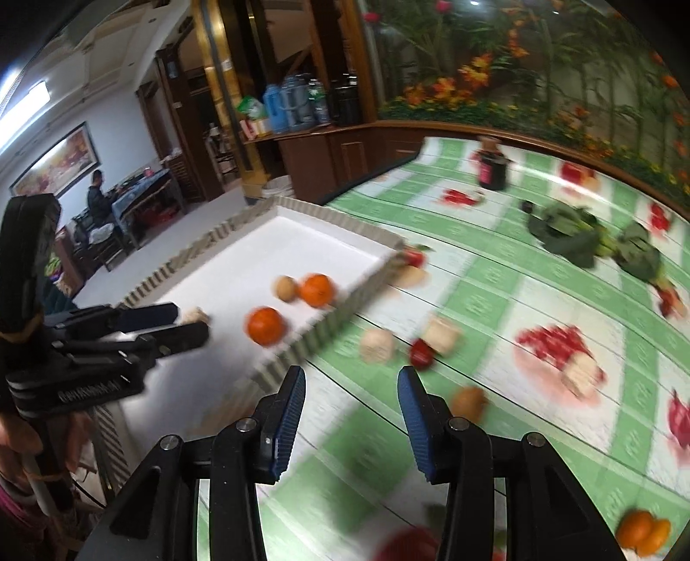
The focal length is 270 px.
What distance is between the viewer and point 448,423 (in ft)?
0.255

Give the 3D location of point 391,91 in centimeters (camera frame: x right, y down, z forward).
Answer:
(23.5, -113.8, 105.3)

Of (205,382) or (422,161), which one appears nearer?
(205,382)

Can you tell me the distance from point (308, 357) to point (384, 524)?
13.7 centimetres

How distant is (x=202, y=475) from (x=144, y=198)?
3.930 metres

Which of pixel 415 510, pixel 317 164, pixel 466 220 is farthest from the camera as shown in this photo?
pixel 317 164

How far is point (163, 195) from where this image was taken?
287.3 centimetres

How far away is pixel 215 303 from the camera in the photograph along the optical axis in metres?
0.272

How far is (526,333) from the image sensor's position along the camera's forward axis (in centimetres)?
19.0

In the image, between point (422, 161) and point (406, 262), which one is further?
point (422, 161)

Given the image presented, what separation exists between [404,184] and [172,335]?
433 millimetres

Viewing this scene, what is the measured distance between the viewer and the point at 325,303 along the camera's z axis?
0.240 metres

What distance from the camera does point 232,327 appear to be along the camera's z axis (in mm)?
245

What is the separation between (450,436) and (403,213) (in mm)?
336

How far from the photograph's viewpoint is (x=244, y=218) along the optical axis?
0.339 m

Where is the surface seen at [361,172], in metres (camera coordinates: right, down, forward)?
(0.083, -0.779, 1.401)

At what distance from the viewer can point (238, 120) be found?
156.7 centimetres

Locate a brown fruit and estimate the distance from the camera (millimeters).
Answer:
(469, 401), 145 millimeters
